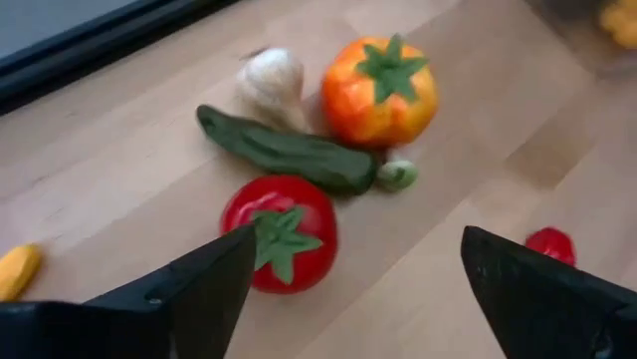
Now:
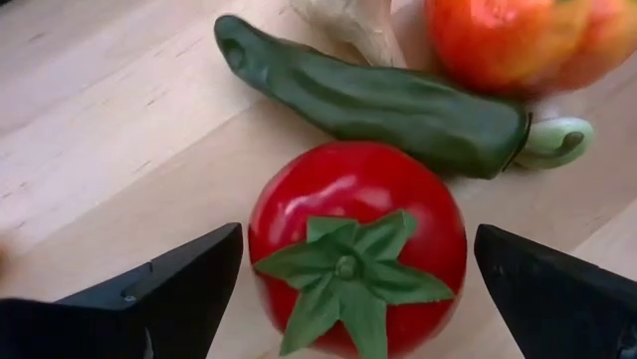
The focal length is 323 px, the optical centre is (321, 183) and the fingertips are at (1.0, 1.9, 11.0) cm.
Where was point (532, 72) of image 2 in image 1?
[375, 135]
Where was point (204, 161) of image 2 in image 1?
[186, 190]
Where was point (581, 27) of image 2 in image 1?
[390, 115]
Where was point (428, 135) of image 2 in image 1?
[321, 171]
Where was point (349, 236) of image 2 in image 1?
[273, 219]
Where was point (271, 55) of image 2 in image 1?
[230, 127]
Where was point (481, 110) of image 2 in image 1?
[350, 156]
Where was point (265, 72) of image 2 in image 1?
[226, 136]
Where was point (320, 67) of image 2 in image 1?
[259, 134]
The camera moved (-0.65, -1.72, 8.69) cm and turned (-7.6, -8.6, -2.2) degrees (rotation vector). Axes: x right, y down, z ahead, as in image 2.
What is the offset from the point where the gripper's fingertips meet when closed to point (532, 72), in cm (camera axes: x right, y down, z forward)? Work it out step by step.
Match in image 1: (375, 135)
Lens distortion: small
Without the rotation = (375, 135) rotated by (7.6, 8.6, 2.2) degrees = (432, 90)
Parallax in x = 432 − 532 = -100 px
Pixels from centre = 432 − 321 = 111 px
Depth = (focal length × move right − pixels from centre × move ahead) / parallax = (323 × (-0.65) − 111 × 8.69) / (-100) = (-209.95 − 964.59) / (-100) = -1174.54 / (-100) = 11.7 cm
Right of the camera = (x − centre x) × depth / focal length = (532 − 321) × 11.7 / 323 = 7.6 cm
Down from the camera = (y − centre y) × depth / focal length = (72 − 183) × 11.7 / 323 = -4.0 cm
Offset = (right, down, depth) − fingertips = (7.6, -4.0, 11.7) − (1.0, 1.9, 11.0) = (6.6, -5.9, 0.7) cm
Between the fingers? no
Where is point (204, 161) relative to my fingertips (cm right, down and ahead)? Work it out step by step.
Match in image 1: (186, 190)
Lens distortion: small
Without the rotation = (186, 190) rotated by (7.6, 8.6, 2.2) degrees = (240, 144)
Parallax in x = 240 − 204 = 36 px
Pixels from centre = 240 − 321 = -81 px
Depth = (focal length × move right − pixels from centre × move ahead) / parallax = (323 × (-0.65) − (-81) × 8.69) / 36 = (-209.95 − (-703.89)) / 36 = 493.94 / 36 = 13.7 cm
Right of the camera = (x − centre x) × depth / focal length = (204 − 321) × 13.7 / 323 = -5.0 cm
Down from the camera = (y − centre y) × depth / focal length = (161 − 183) × 13.7 / 323 = -0.9 cm
Offset = (right, down, depth) − fingertips = (-5.0, -0.9, 13.7) − (1.0, 1.9, 11.0) = (-6.0, -2.8, 2.7) cm
Between the fingers? no
